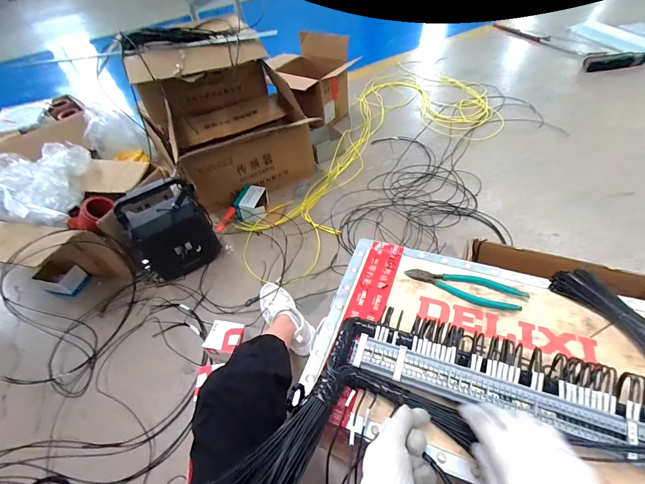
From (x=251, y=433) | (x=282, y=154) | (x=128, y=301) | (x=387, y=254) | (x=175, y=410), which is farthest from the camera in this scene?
(x=282, y=154)

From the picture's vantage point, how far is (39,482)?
0.734 m

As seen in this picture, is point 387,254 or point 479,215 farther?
point 479,215

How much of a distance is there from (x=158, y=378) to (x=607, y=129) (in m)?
2.171

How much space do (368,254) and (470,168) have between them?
104.7cm

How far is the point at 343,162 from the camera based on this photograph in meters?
1.504

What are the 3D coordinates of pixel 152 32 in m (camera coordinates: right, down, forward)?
(-0.654, -0.807, 1.235)

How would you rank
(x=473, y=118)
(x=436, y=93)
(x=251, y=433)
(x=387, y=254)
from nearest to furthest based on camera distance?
(x=251, y=433) < (x=387, y=254) < (x=473, y=118) < (x=436, y=93)

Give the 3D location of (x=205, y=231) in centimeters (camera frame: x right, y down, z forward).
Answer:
(-39.3, -3.4, 107.7)

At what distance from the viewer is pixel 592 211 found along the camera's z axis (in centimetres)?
117.2

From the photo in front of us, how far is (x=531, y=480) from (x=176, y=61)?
149.8cm

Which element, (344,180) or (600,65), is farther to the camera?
(600,65)

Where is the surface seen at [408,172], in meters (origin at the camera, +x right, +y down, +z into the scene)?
(0.384, -0.308, 1.433)

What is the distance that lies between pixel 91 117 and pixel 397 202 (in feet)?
4.917

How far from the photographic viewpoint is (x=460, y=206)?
125.6 centimetres

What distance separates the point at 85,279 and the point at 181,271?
0.342 metres

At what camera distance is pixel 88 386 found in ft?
2.846

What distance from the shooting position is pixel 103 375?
0.887 metres

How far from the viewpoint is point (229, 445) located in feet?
1.484

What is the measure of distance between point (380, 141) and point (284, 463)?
1546mm

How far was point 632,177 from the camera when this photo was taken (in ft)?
4.201

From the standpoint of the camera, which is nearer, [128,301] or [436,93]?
[128,301]

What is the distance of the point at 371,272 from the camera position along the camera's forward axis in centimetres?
58.2
